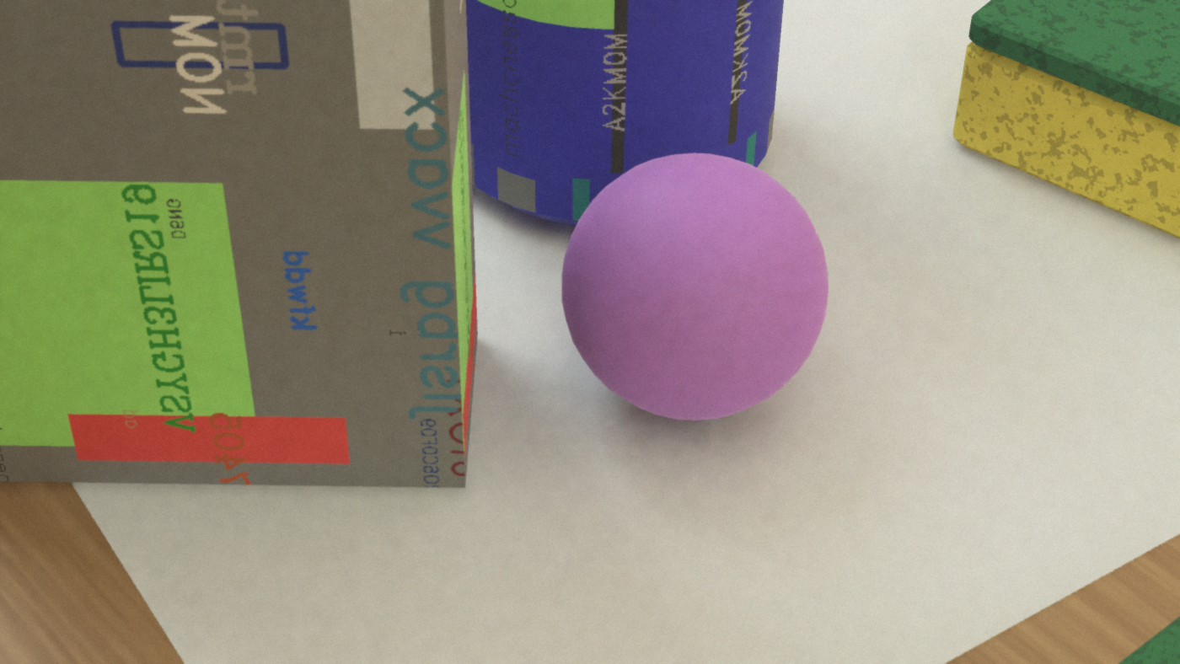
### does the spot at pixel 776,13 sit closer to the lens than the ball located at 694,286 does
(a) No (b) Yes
a

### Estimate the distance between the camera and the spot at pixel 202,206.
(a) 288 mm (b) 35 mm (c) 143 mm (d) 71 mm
a

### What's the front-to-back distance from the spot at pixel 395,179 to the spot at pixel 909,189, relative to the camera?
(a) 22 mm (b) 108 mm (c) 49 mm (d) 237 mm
b

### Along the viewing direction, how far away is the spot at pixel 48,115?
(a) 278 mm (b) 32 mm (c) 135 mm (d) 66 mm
a

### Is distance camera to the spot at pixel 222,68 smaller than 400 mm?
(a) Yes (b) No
a

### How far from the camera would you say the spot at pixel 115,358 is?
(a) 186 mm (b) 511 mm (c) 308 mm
c

